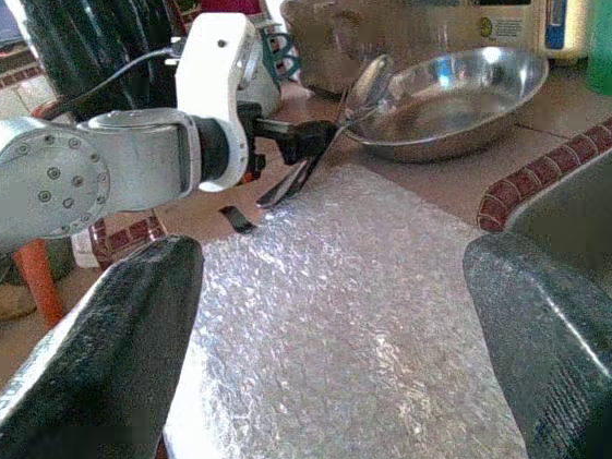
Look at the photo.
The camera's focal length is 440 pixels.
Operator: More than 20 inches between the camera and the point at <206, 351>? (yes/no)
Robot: No
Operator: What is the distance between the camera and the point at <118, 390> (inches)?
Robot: 2.4 inches
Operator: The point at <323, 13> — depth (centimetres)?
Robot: 44.5 centimetres
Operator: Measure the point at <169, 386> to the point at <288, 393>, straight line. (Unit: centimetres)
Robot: 11.9 centimetres
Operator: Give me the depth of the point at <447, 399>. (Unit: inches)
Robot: 6.5 inches
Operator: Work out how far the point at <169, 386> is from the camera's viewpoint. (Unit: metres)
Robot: 0.078 metres
